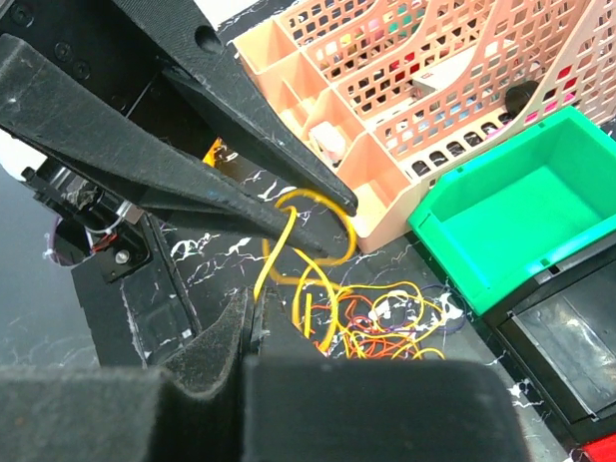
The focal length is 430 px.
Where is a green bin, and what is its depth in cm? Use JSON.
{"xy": [520, 207], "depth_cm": 45.8}
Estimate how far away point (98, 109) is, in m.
0.131
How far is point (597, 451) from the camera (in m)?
0.322
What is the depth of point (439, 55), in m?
0.523
